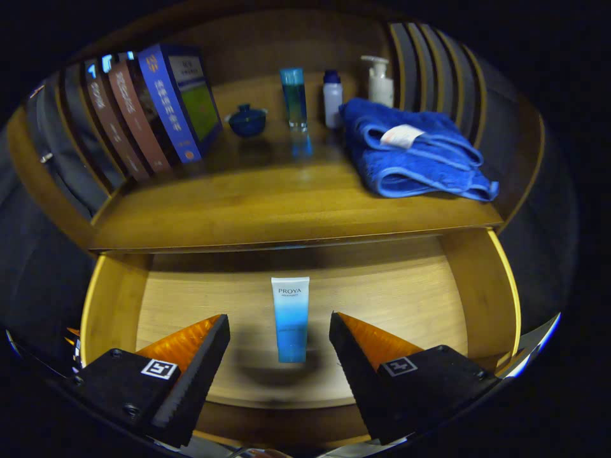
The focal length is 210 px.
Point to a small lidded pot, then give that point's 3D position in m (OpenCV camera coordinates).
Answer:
(247, 119), at (-0.086, -0.203, 0.280)

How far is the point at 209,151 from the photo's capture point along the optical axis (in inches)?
11.54

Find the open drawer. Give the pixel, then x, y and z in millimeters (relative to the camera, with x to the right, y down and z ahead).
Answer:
[112, 305], at (-233, 107, 155)

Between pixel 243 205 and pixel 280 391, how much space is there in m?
0.226

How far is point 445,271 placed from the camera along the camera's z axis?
0.239m

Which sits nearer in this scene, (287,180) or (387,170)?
(387,170)

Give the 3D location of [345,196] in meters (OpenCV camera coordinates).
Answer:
(0.039, -0.035, 0.193)

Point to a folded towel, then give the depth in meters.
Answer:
(415, 156), 0.165 meters

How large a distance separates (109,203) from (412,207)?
1.269 feet

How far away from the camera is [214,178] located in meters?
0.234

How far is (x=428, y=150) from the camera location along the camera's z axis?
0.537 feet

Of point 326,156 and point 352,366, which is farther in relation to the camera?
point 326,156

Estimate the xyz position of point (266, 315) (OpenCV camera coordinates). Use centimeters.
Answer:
(-4.2, 11.0, 21.1)

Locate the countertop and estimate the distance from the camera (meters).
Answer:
(263, 210), 0.186 meters

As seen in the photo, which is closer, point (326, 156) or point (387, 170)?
point (387, 170)

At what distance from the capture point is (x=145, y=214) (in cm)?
19.6

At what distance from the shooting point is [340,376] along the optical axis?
161 mm

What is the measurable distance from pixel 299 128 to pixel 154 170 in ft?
0.871

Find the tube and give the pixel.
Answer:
(289, 317)

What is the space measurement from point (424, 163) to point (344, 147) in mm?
135

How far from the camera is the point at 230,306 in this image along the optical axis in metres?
0.217

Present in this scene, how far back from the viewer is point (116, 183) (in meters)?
0.221
